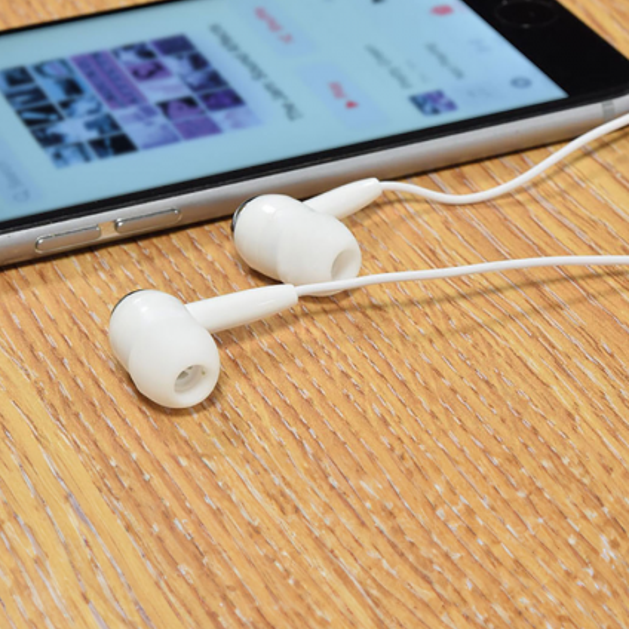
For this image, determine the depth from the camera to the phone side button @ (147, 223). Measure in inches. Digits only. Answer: 11.9
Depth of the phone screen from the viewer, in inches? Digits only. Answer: 12.8
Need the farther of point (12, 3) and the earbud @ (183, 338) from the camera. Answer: point (12, 3)
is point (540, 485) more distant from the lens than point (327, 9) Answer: no
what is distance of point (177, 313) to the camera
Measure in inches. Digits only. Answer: 11.0
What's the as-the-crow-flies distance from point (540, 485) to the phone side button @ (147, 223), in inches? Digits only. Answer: 2.7
